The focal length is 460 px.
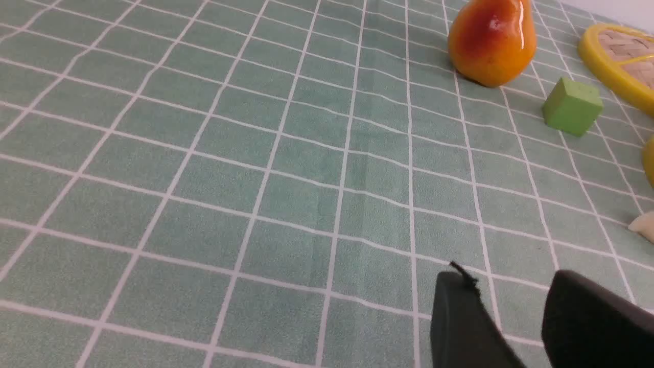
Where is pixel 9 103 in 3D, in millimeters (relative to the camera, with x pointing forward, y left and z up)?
(266, 184, 50)

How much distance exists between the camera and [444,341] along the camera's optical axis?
0.10m

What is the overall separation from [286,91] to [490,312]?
0.21m

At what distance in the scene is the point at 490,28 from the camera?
396mm

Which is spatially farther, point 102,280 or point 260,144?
point 260,144

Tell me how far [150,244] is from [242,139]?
102 mm

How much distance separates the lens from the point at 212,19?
40.7 cm

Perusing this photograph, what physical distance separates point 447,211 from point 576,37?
18.11 inches

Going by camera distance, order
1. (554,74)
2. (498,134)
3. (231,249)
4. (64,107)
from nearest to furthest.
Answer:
(231,249) → (64,107) → (498,134) → (554,74)

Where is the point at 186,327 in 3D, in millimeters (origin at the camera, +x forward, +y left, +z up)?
(200, 62, -60)

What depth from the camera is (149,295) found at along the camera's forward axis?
0.675ft

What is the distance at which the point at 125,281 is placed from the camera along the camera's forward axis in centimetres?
20.8

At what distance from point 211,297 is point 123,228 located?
57 millimetres

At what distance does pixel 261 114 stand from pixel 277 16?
16.5 centimetres

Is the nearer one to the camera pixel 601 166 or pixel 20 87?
pixel 20 87

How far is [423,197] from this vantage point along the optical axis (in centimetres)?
31.1

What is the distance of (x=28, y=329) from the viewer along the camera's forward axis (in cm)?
18.2

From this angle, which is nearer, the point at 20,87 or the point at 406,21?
the point at 20,87

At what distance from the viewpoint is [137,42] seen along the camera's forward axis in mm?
348

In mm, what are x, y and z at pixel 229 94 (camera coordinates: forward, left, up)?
(333, 72, 69)

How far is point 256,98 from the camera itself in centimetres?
33.8

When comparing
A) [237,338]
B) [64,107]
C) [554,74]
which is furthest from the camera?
[554,74]

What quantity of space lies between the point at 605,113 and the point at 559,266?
259mm
